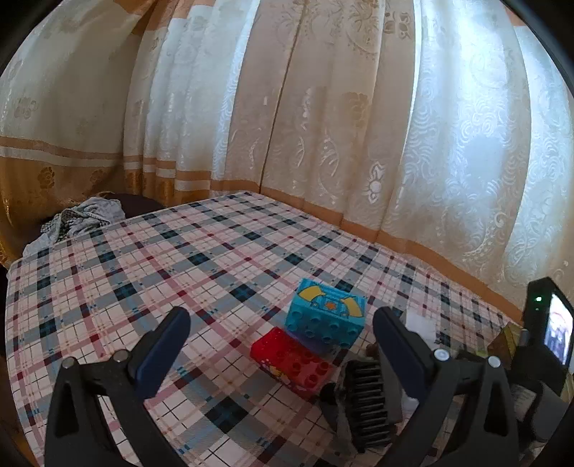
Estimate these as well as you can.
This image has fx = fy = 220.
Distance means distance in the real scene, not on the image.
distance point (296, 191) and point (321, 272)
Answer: Best guess: 258 mm.
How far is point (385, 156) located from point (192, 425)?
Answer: I'd say 457 mm.
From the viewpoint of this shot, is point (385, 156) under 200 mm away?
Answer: No.
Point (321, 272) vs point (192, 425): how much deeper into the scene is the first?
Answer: Point (321, 272) is 203 mm farther back.
